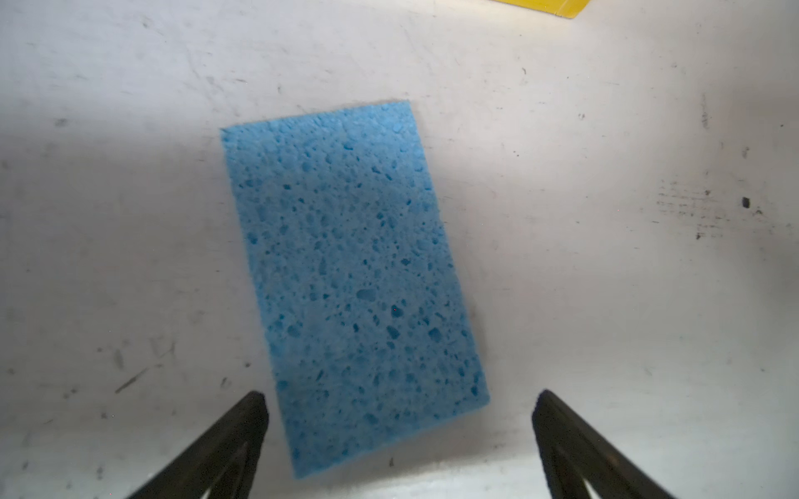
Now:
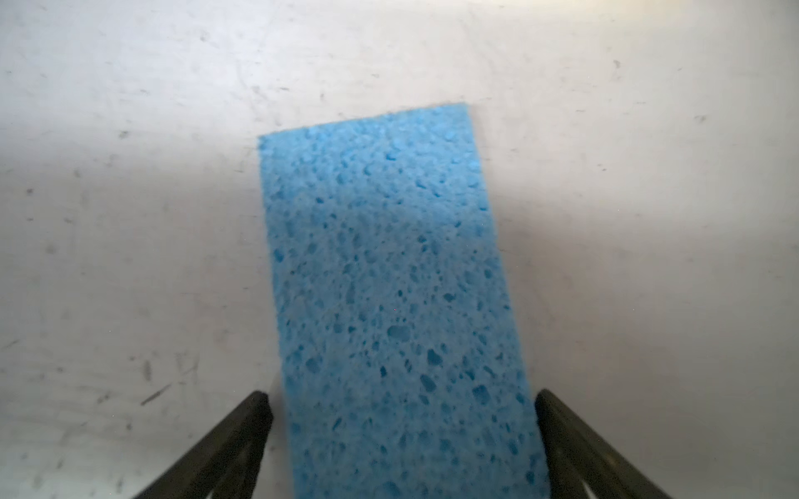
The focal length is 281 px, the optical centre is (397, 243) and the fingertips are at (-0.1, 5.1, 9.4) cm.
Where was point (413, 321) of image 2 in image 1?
[377, 284]
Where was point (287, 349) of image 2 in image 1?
[269, 320]
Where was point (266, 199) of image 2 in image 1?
[235, 187]
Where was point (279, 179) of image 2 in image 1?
[247, 168]
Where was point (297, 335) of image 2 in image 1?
[277, 307]
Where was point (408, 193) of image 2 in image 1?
[366, 178]
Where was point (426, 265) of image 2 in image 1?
[385, 237]
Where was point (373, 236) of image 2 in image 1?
[338, 216]
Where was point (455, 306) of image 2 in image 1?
[410, 268]
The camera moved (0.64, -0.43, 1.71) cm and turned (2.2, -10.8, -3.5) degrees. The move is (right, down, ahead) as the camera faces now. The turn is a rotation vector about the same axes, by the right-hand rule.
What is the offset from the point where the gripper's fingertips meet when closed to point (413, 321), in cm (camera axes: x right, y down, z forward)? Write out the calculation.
In image 1: (377, 284)
Lens distortion: small
Without the rotation = (377, 284) rotated by (-2.2, 10.8, 3.5) degrees = (427, 296)
Shift in y = 296 - 321 = -25 px
Pixels from centre = 296 - 243 = 53 px
Depth = (focal length * move down - pixels from centre * move ahead) / shift = (281 * (-0.43) - 53 * 1.71) / (-25) = (-120.83 - 90.63) / (-25) = -211.46 / (-25) = 8.5 cm
Right of the camera: about 0.5 cm
Down from the camera: about 2.2 cm
Offset = (right, down, depth) - fingertips = (0.5, 2.2, 8.5) - (-0.1, 5.1, 9.4) = (0.6, -2.9, -0.9) cm
Between the fingers? no
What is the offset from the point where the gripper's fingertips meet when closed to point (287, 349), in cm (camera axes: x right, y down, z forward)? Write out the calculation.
In image 1: (269, 320)
Lens distortion: small
Without the rotation = (269, 320) rotated by (-2.2, 10.8, 3.5) degrees = (323, 320)
Shift in x = 323 - 287 = 36 px
Pixels from centre = 323 - 397 = -74 px
Depth = (focal length * move right - pixels from centre * move ahead) / shift = (281 * 0.64 - (-74) * 1.71) / 36 = (179.84 - (-126.54)) / 36 = 306.38 / 36 = 8.5 cm
Right of the camera: about -3.3 cm
Down from the camera: about 3.0 cm
Offset = (right, down, depth) - fingertips = (-3.3, 3.0, 8.5) - (-0.1, 5.1, 9.4) = (-3.2, -2.1, -0.9) cm
Between the fingers? no
